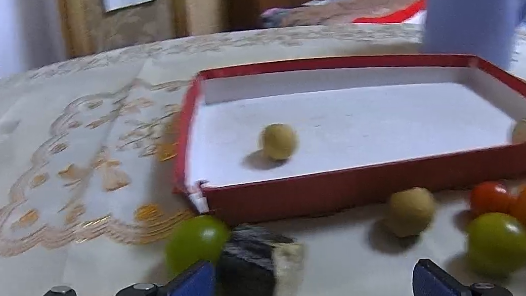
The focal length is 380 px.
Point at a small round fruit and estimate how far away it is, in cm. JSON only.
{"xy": [412, 208], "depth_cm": 19.6}
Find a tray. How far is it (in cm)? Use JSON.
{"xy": [381, 126], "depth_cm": 31.9}
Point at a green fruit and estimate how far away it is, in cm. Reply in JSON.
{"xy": [499, 243], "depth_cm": 16.8}
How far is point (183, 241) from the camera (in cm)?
16.2
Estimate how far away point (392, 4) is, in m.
1.529
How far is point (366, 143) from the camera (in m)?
0.295
